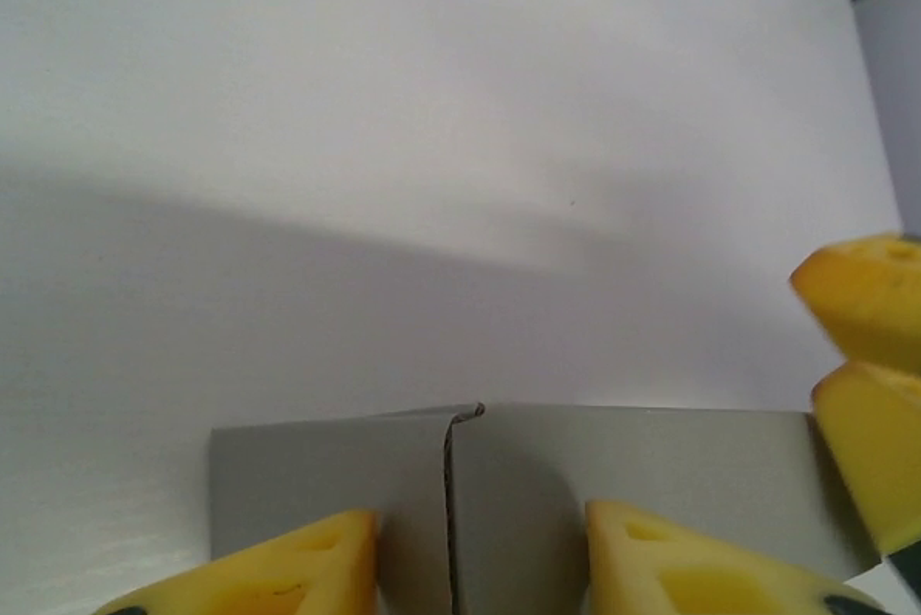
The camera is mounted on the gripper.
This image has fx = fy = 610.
On the wrist cam picture, the box near (x=480, y=490) is away from where the fingers aim, vertically, by 1.3 cm up.
